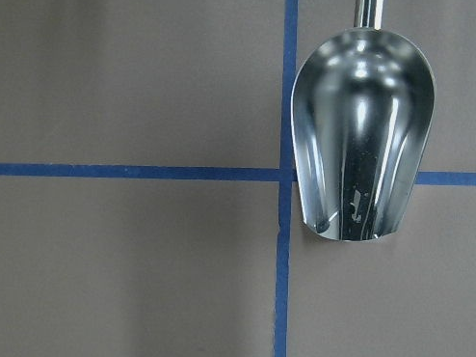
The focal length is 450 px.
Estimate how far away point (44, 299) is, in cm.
36.0
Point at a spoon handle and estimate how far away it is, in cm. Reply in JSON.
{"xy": [369, 3], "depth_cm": 29.5}
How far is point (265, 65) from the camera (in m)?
0.348
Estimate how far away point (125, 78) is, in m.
0.355
